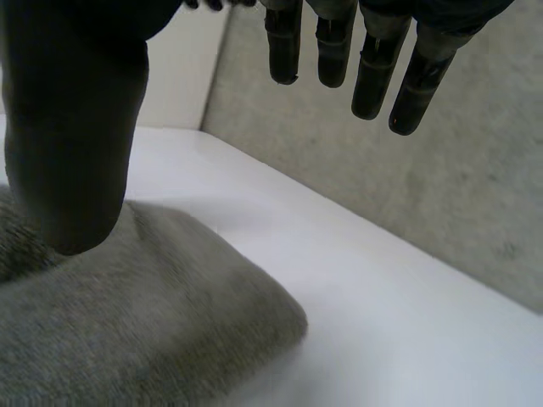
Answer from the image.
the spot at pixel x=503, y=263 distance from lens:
549 mm.
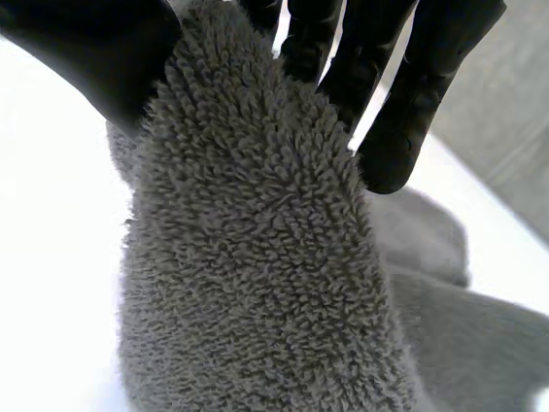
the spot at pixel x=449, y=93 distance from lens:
676 mm.
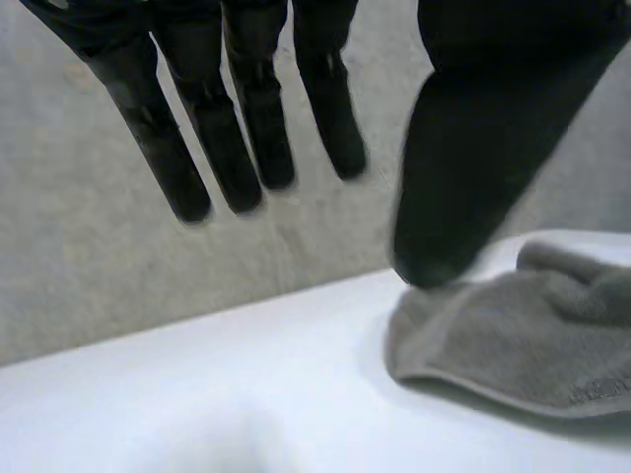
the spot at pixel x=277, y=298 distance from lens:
693 mm.
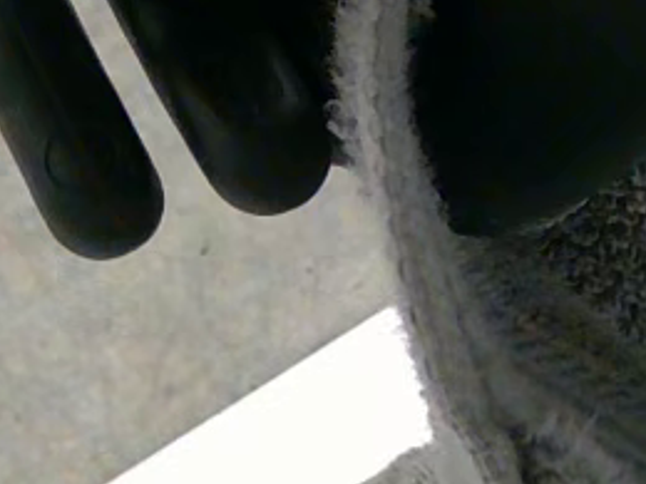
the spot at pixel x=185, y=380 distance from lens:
655 mm.
